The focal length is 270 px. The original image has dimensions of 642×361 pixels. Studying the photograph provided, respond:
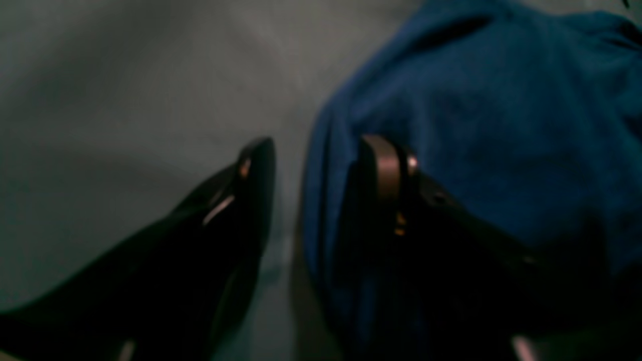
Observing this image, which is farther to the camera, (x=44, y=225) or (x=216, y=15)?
(x=216, y=15)

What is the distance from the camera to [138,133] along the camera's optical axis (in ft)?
0.35

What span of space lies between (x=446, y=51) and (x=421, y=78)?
0.02 m

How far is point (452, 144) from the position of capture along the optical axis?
0.13 m

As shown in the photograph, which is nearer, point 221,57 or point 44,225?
point 44,225

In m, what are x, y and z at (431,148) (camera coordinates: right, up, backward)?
(0.049, 0.016, -0.127)

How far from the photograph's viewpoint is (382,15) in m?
0.15

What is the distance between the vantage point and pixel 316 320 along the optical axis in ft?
0.39

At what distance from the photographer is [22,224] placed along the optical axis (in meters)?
0.09

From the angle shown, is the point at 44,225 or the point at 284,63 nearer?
the point at 44,225

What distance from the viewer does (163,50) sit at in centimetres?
11.4

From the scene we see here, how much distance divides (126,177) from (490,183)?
157mm

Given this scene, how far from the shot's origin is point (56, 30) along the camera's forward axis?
0.10m

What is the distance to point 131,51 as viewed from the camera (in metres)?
0.11

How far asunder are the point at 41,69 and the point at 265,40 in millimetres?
87

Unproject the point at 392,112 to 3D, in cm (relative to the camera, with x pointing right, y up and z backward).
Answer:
(3.0, 3.3, -12.4)

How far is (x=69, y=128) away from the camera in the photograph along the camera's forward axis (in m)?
0.10

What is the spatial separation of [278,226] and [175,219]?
0.05 meters

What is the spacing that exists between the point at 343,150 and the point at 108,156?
0.301 feet

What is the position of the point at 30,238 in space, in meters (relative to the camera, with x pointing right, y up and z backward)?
(-0.103, -0.019, -0.093)

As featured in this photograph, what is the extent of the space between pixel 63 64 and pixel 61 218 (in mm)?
58
